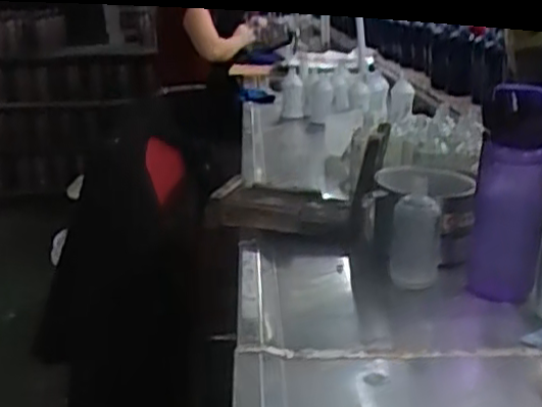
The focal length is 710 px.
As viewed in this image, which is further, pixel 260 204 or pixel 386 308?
pixel 260 204

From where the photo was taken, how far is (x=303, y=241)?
0.967m

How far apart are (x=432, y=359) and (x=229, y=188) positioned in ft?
1.505

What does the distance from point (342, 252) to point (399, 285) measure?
0.186 metres

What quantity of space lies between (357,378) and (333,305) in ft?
0.499

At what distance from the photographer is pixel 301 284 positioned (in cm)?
83.8

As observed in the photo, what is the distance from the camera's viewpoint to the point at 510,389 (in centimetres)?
61.9

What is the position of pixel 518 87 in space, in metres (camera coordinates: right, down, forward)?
(0.254, -0.119, 0.729)

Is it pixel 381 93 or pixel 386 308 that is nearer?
pixel 386 308

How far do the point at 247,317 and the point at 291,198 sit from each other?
34.3cm

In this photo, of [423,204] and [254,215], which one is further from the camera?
[254,215]

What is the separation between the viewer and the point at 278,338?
71.4 centimetres

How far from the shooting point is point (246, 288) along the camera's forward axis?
790 millimetres

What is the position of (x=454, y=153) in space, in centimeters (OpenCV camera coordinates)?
(28.5, -7.7, 110.0)

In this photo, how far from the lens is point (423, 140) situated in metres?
1.077

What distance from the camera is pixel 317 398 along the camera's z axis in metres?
0.598

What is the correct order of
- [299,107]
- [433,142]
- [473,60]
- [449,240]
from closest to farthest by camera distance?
[449,240] → [433,142] → [473,60] → [299,107]

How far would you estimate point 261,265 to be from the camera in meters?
0.869

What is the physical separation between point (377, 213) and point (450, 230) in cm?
9.5

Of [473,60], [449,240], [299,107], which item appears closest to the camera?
[449,240]

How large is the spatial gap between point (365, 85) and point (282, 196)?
2.207ft

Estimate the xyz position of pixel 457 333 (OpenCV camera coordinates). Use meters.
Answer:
(0.196, 0.137, 0.745)

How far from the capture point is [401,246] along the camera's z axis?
0.822m
